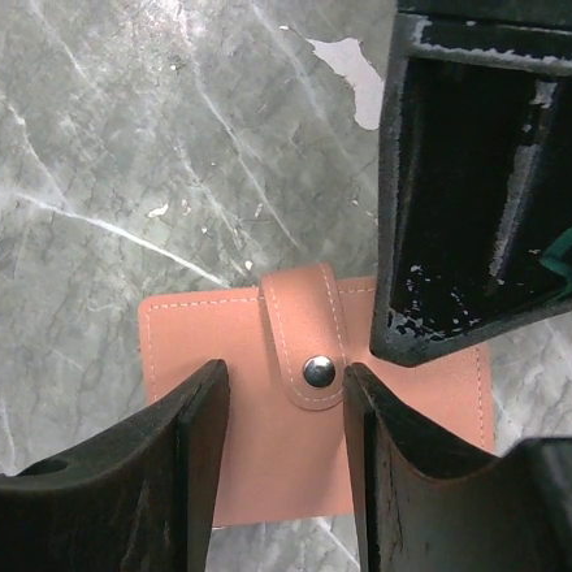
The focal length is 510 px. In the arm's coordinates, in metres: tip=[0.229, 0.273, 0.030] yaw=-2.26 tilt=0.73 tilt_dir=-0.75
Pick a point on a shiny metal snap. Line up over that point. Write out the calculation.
Shiny metal snap: at (319, 369)
Going straight down, the gripper lands at: (294, 366)
Gap right in the picture: about 0.007 m
Gap up in the picture: about -0.001 m
Picture right, in the arm's axes = (cos(yaw), sin(yaw)) = (cos(-2.26), sin(-2.26)) = (-0.636, -0.772)
Picture up, in the arm's axes = (-sin(yaw), cos(yaw)) = (0.772, -0.636)
Move = gap right * picture right + gap up * picture up = 0.007 * (-0.636, -0.772) + (-0.001) * (0.772, -0.636) = (-0.005, -0.005) m
New position = tip + move = (0.229, 0.273) + (-0.005, -0.005) = (0.224, 0.268) m
Length of the move = sqrt((-0.005)^2 + (-0.005)^2) = 0.007 m
Lined up before the move (within 0.02 m)? 0.007 < 0.02, so yes
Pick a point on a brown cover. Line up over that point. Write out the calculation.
Brown cover: at (285, 454)
Going straight down, the gripper lands at: (294, 366)
Gap right in the picture: about -0.002 m
Gap up in the picture: about -0.029 m
Picture right, in the arm's axes = (cos(yaw), sin(yaw)) = (cos(-2.26), sin(-2.26)) = (-0.636, -0.772)
Picture up, in the arm's axes = (-sin(yaw), cos(yaw)) = (0.772, -0.636)
Move = gap right * picture right + gap up * picture up = -0.002 * (-0.636, -0.772) + (-0.029) * (0.772, -0.636) = (-0.021, 0.020) m
New position = tip + move = (0.229, 0.273) + (-0.021, 0.020) = (0.208, 0.293) m
Length of the move = sqrt((-0.021)^2 + 0.020^2) = 0.029 m
Lined up before the move (within 0.02 m)? 0.029 >= 0.02, so no
